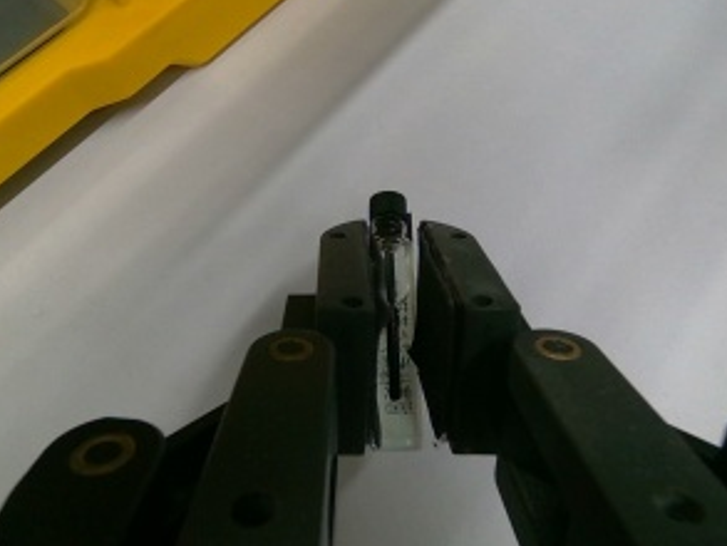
What distance is the point at (710, 457) from the camera at in centimetres? Answer: 6.3 cm
how far away is the point at (492, 485) from the camera in this shot
Answer in centimetres. Answer: 11.4 cm
Depth reading at the point at (482, 383) in centimetres? Answer: 8.1 cm
depth of the point at (98, 321)
Answer in centimetres. Answer: 12.6 cm
How far is the point at (482, 383) from the point at (492, 485) in centimetres? Answer: 4.5 cm
What's the camera's distance to the point at (681, 244) in centimetres? Answer: 13.6 cm
